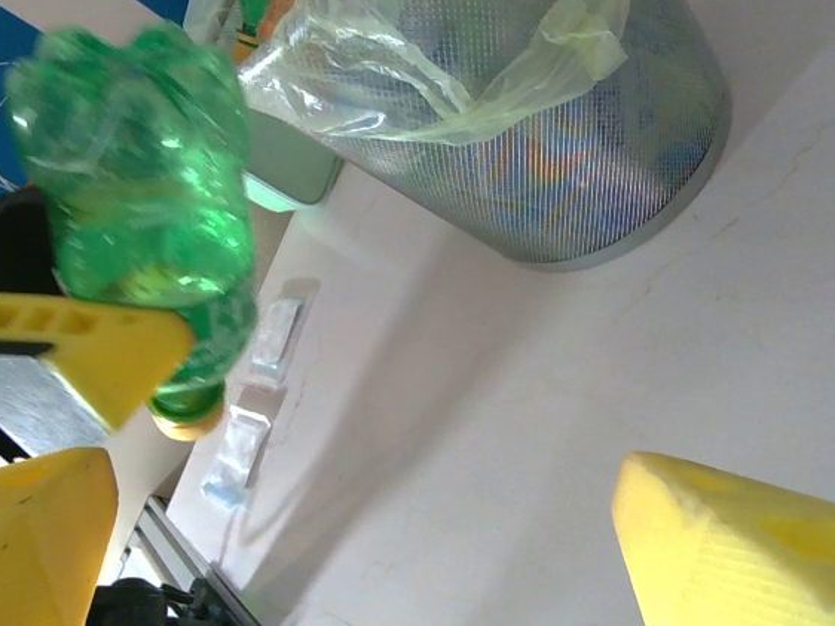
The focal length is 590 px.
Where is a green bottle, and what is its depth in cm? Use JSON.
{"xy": [130, 134], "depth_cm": 15.0}
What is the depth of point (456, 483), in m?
0.433
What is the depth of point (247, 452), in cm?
65.9
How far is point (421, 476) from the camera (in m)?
0.461
